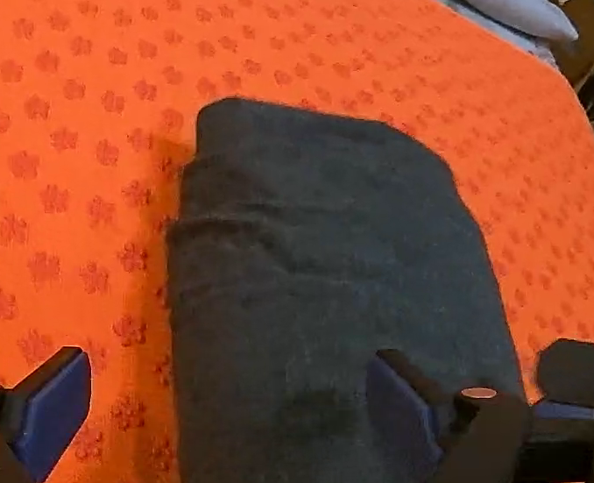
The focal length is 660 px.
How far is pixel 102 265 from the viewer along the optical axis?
0.208 meters

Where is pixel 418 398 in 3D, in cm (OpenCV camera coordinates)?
(2.0, 2.6, 10.6)

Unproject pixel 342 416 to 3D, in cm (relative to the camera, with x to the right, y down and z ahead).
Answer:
(1.3, 4.7, 17.2)

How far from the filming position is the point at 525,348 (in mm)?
327

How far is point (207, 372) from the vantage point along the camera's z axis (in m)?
0.184

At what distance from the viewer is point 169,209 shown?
23.9 centimetres

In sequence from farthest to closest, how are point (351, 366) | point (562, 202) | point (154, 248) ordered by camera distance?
point (562, 202)
point (154, 248)
point (351, 366)

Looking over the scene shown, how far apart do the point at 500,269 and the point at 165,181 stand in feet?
0.655

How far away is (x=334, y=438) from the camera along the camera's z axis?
0.167 meters

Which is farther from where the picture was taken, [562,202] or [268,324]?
[562,202]

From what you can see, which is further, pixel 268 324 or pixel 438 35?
pixel 438 35

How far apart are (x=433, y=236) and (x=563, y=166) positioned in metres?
0.309

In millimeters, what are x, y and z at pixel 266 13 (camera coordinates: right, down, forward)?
(-16, -130, 361)

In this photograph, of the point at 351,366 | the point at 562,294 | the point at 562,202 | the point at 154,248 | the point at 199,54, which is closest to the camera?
the point at 351,366

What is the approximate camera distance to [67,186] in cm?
21.6

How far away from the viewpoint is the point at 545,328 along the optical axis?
35.1 cm

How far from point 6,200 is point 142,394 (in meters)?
0.077

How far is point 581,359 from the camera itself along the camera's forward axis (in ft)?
0.672

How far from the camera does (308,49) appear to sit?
36.3 cm

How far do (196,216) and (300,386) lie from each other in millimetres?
68

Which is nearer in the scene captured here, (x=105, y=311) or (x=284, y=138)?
(x=105, y=311)

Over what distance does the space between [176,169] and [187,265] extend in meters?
0.059

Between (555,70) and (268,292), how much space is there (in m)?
0.539
